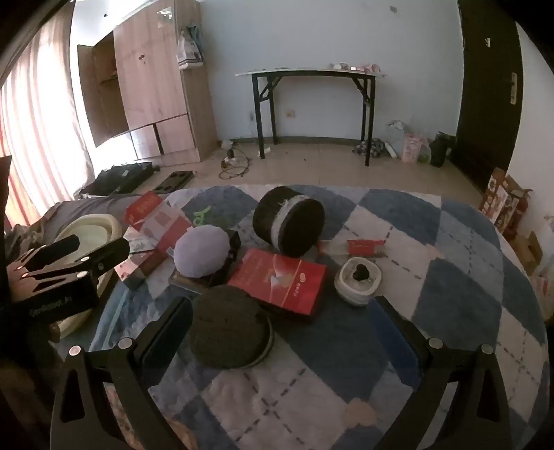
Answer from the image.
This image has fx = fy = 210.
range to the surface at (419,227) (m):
0.31
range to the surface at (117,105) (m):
1.53
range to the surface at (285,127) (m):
1.94
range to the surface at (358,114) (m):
1.73
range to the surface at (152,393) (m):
0.17
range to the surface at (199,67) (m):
1.45
